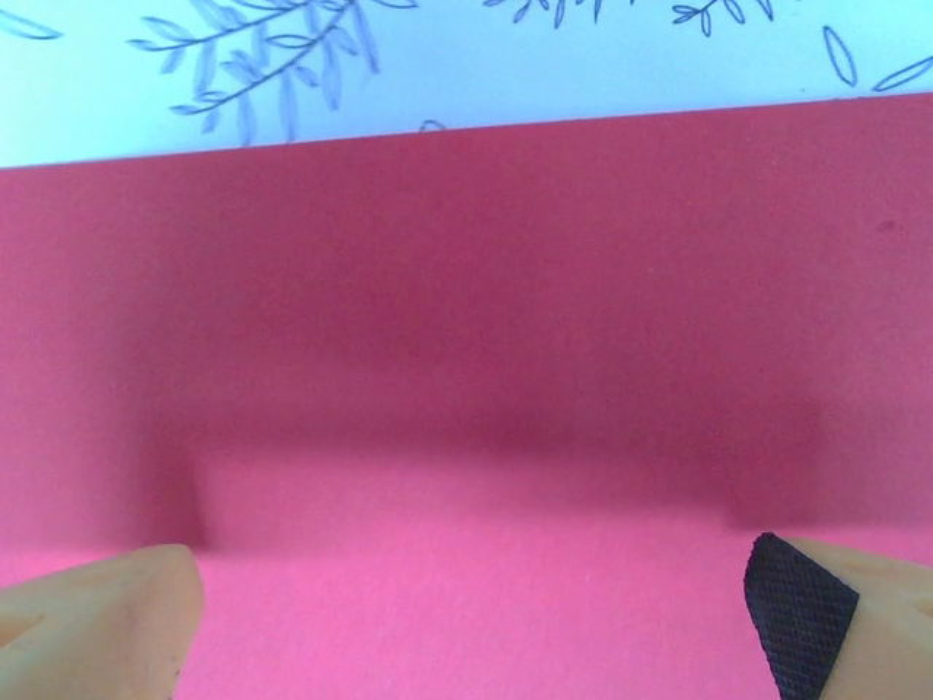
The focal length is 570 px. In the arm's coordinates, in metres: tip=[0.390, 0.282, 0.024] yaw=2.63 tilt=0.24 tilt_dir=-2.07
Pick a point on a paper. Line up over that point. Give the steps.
Paper: pixel (108, 79)
Where the gripper would land: (477, 538)
Offset right in the picture ≈ -0.054 m
Offset up in the picture ≈ 0.078 m
Picture right, in the arm's axes = (cos(yaw), sin(yaw)) = (cos(2.63), sin(2.63)) = (-0.872, 0.490)
Picture up, in the arm's axes = (-sin(yaw), cos(yaw)) = (-0.490, -0.872)
Move = offset right × picture right + offset up × picture up = -0.054 × (-0.872, 0.490) + 0.078 × (-0.490, -0.872) = (0.009, -0.094) m
New position = tip + move = (0.390, 0.282) + (0.009, -0.094) = (0.399, 0.188) m
Length of the move = √(0.009² + (-0.094)²) = 0.094 m
Lined up to begin with (within 0.02 m)? 0.094 ≥ 0.02, so no
